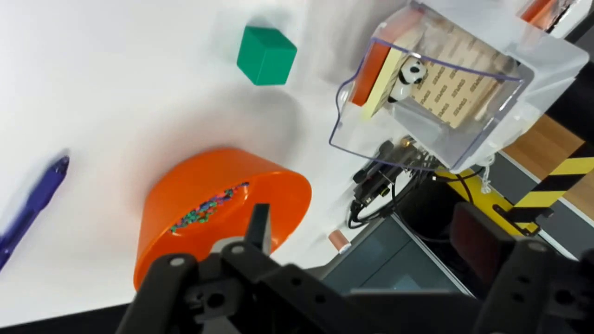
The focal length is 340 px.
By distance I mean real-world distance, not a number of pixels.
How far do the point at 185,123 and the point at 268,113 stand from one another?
0.273 ft

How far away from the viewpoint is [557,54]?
1.016 feet

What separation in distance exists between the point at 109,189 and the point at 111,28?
0.437 ft

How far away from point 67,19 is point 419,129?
0.32 meters

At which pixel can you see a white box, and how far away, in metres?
(552, 61), 0.294 metres

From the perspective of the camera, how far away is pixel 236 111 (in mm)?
298

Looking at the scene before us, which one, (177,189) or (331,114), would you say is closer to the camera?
(177,189)

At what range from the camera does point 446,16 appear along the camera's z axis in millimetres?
309

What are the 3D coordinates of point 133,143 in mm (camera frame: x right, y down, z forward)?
(-125, -19, 258)

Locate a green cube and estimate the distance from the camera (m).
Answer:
[267,55], 0.232 m

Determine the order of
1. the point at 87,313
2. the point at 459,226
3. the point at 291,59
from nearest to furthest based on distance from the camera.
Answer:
the point at 459,226, the point at 291,59, the point at 87,313

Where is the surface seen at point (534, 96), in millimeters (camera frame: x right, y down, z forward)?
(205, -63, 297)

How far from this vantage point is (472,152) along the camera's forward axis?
317 mm

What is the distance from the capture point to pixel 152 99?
0.788ft

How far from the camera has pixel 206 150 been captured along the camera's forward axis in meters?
0.31

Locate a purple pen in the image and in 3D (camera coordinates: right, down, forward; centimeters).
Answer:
[35, 200], at (-17.5, 2.1, 22.6)

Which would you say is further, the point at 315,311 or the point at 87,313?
the point at 87,313

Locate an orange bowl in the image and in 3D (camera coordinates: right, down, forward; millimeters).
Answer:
(185, 185), at (-89, 13, 266)

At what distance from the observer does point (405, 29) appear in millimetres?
282

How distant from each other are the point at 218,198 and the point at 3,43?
8.42 inches

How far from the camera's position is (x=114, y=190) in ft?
0.91
